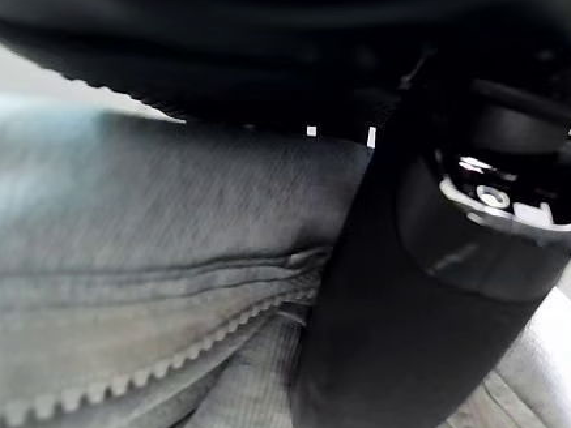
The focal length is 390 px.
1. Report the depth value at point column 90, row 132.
3.2 inches
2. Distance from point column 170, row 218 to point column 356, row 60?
1.8 inches
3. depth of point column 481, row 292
2.6 inches
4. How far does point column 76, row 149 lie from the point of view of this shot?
3.2 inches
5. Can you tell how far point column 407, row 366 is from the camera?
3.1 inches
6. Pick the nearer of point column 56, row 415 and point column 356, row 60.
Point column 356, row 60
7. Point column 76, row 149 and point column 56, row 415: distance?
2.1 inches
